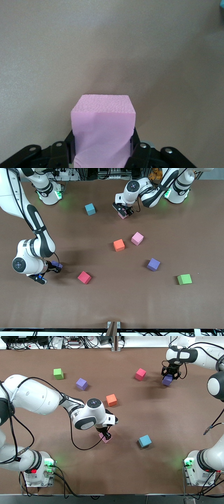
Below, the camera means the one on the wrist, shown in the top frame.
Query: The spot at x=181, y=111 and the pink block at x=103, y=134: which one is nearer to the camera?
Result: pink block at x=103, y=134
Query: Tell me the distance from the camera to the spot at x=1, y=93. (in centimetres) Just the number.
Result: 15.7
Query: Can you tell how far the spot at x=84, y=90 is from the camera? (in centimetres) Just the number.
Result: 17.5
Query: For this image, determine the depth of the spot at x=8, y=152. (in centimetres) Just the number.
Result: 17.3
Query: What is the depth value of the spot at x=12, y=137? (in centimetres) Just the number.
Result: 17.0
